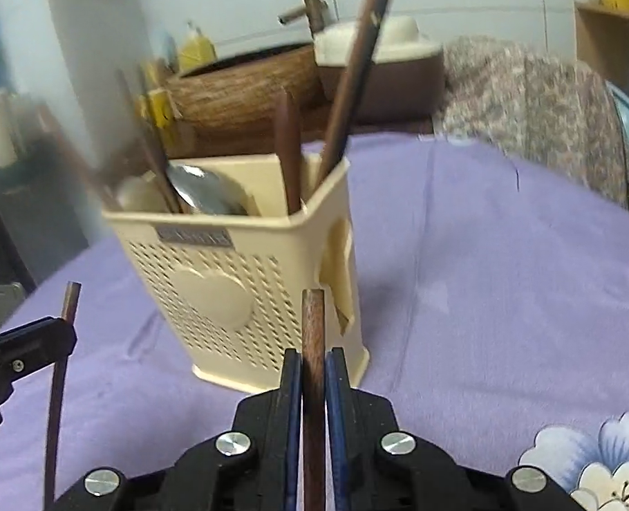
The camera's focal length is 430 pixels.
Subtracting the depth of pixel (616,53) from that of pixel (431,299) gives -56.6 cm.
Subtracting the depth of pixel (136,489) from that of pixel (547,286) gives 25.7 cm.
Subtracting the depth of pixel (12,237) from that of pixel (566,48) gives 12.6 cm.
